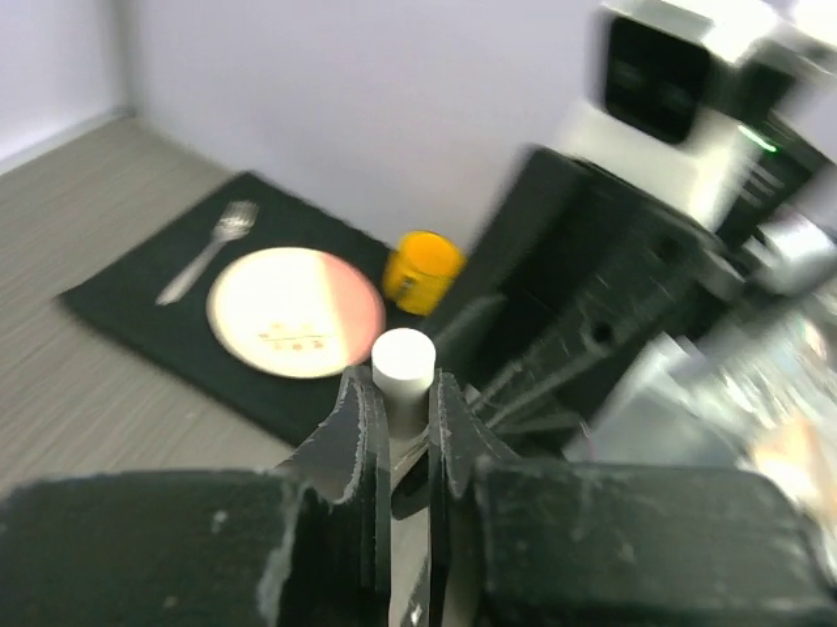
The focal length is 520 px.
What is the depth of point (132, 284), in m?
0.613
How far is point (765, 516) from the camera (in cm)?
3.2
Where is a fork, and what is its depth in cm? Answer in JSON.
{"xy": [237, 221], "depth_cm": 72.6}
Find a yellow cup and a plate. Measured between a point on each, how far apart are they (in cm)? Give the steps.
Yellow cup: at (425, 261), depth ≈ 67.3 cm
Plate: at (294, 312), depth ≈ 65.2 cm
Difference in the image plane ≈ 17.9 cm
Depth difference = 67.3 − 65.2 = 2.1 cm
Straight-line distance = √(difference in the image plane² + depth difference²) = √(17.9² + 2.1²) = 18.0 cm
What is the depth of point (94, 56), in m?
0.766
